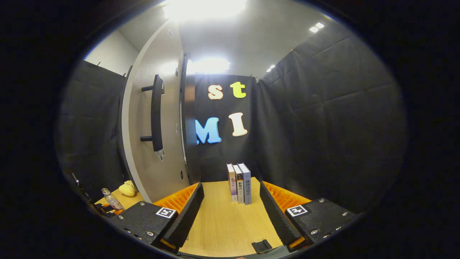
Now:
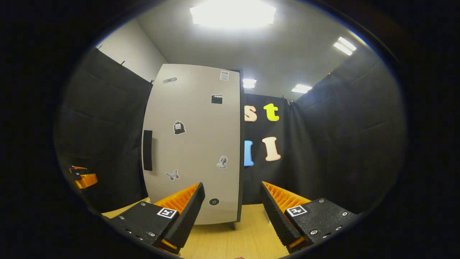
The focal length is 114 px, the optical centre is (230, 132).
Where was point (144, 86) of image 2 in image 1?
[117, 80]
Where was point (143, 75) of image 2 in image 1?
[116, 70]
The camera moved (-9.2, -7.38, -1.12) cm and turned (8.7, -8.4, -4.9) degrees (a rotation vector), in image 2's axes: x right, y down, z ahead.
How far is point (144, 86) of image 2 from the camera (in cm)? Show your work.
Same point in image 1: (117, 80)
Lens distortion: too large to triangulate
Estimated depth ≈ 105.2 cm
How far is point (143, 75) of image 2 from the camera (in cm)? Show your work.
Same point in image 1: (116, 70)
Lens distortion: too large to triangulate
Estimated depth ≈ 124.4 cm
